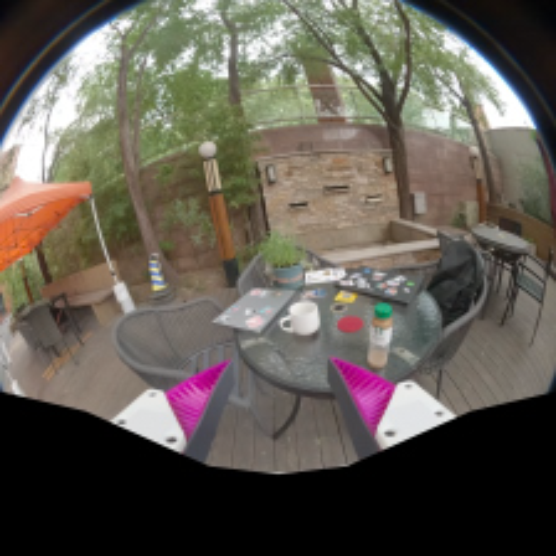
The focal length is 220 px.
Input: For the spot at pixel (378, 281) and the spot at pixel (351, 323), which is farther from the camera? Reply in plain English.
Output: The spot at pixel (378, 281) is more distant.
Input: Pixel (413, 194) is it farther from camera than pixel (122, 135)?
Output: Yes.
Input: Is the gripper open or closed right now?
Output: It is open
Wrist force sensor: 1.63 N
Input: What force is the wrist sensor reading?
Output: 1.63 N
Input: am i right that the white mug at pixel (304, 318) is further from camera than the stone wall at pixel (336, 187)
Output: No.
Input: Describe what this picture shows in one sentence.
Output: A gripper with two pink-lined fingers faces a round outdoor table holding a mug, a bottle, a potted plant and sticker-covered laptops, with chairs, trees and a wall around it.
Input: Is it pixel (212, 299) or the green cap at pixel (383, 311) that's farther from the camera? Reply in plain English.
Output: Pixel (212, 299) is the more distant one.
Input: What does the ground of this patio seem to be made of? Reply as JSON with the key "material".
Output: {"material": "wood planks"}
